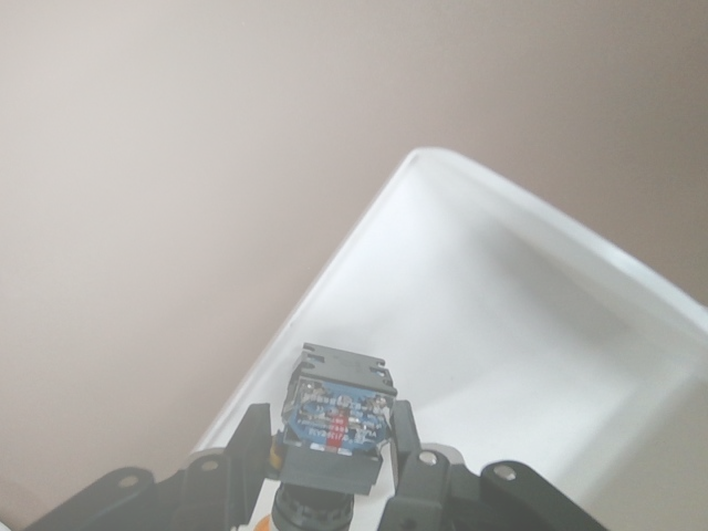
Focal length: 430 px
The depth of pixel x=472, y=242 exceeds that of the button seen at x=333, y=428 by eight centimetres.
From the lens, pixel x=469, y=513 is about ten centimetres away.
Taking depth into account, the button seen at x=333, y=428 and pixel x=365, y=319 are six centimetres apart.
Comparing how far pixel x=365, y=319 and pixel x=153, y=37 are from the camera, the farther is pixel x=153, y=37.
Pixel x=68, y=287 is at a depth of thirty-six centimetres.
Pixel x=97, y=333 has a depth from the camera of thirty-seven centimetres.
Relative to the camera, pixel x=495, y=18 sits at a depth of thirty-five centimetres.
